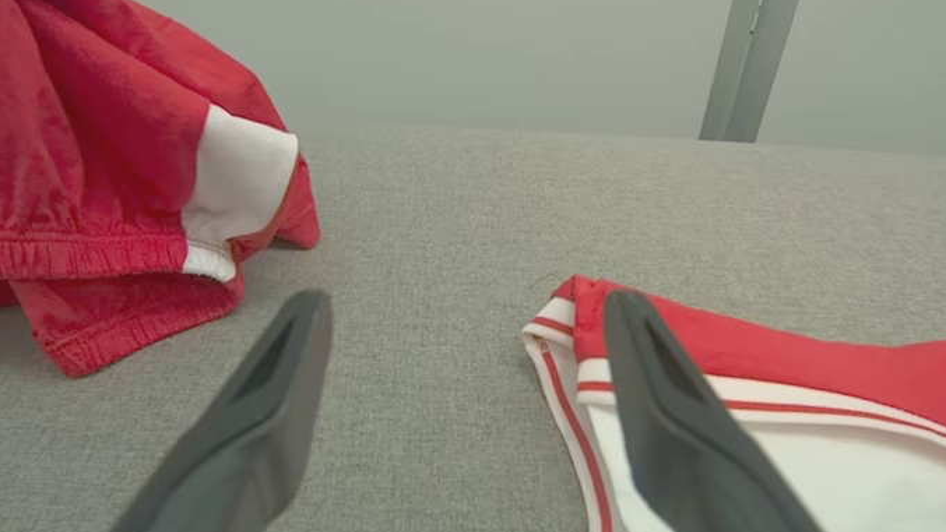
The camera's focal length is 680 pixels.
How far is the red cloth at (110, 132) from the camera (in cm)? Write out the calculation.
True size: about 13.7 cm
Endpoints: (44, 348), (148, 10)
Size in the image = sqrt((148 - 44)^2 + (348 - 10)^2) = 354 px
Depth = focal length * true size / size in the image = 680 * 13.7 / 354 = 26.3 cm
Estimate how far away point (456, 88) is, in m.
0.801
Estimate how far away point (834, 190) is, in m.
0.435
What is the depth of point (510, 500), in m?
0.234
